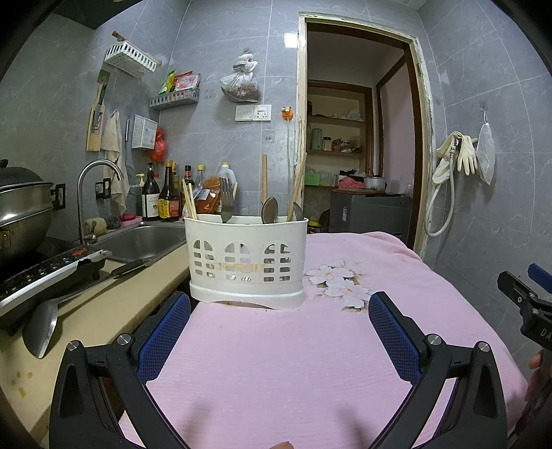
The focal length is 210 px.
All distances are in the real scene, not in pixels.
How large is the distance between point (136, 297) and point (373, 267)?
48.8 centimetres

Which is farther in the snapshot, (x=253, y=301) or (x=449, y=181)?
(x=449, y=181)

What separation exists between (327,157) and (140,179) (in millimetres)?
1879

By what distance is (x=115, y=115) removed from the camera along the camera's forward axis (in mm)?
573

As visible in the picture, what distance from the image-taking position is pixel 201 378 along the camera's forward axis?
159mm

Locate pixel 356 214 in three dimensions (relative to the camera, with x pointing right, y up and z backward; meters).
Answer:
(0.517, 0.123, -1.315)

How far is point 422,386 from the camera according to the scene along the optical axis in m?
0.040

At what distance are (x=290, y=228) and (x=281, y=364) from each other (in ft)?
0.554

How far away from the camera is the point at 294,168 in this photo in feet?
3.113

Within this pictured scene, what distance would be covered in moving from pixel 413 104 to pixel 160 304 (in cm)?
148.1

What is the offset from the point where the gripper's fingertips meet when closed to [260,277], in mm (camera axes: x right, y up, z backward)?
(-23, -27, -159)

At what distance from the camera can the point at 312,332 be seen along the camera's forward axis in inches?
9.65

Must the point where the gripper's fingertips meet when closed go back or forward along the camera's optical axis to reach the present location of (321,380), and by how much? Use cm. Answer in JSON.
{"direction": "forward", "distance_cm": 3.6}

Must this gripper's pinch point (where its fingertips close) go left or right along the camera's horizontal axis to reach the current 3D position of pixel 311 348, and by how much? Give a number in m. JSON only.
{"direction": "right", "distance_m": 0.039}

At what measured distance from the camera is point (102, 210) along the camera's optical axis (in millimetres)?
628

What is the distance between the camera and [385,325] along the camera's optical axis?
0.083 meters

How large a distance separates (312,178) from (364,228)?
93.5 cm

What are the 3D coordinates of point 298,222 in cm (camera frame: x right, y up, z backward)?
(2.8, 1.5, -28.3)

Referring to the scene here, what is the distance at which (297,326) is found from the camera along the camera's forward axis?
25.6 cm

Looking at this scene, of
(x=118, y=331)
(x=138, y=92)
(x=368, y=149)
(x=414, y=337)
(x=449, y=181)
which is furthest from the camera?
(x=368, y=149)

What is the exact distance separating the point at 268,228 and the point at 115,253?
651 mm

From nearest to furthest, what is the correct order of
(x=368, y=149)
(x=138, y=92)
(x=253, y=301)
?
(x=253, y=301) < (x=138, y=92) < (x=368, y=149)

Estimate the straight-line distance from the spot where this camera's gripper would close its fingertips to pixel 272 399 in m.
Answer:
0.112

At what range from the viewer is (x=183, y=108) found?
896 mm

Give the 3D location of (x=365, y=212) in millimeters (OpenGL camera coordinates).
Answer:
(583, 138, -1311)

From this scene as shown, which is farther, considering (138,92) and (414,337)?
(138,92)
